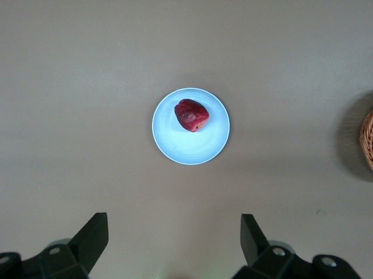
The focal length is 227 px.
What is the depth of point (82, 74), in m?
0.593
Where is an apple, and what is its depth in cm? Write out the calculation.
Position in the image: (191, 115)
Edge pixels: (179, 102), (202, 126)
Apparent size = sqrt((202 - 179)^2 + (126 - 102)^2) = 33 px
True size ≈ 8.2 cm
Distance = focal length * true size / apparent size = 227 * 8.2 / 33 = 56.4 cm
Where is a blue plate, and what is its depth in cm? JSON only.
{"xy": [198, 149], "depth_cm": 60.6}
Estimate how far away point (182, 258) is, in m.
0.678
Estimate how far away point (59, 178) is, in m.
0.650
